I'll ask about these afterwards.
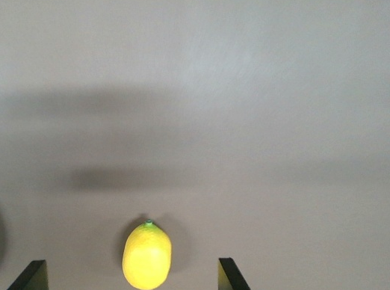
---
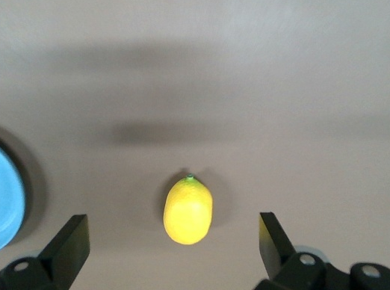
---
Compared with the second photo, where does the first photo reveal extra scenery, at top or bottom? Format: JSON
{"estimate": "top"}

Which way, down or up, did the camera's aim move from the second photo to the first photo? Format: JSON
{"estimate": "up"}

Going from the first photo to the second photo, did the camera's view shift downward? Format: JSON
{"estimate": "yes"}

